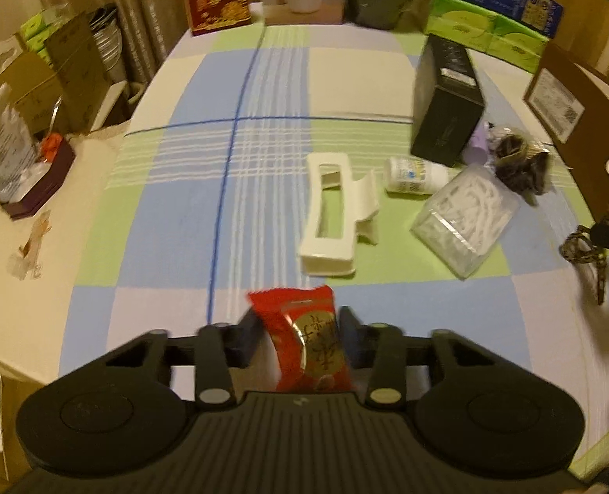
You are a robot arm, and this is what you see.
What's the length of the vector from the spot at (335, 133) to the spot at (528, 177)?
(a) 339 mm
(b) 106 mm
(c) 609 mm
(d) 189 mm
(d)
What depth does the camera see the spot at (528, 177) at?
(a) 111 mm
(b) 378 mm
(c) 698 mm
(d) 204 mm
(d)
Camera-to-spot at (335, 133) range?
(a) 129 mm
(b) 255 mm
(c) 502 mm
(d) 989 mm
(b)
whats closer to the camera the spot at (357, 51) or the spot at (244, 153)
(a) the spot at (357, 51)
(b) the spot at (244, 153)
(b)
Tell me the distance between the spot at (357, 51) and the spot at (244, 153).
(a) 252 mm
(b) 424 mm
(a)
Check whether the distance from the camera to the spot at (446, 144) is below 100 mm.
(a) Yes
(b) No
(b)
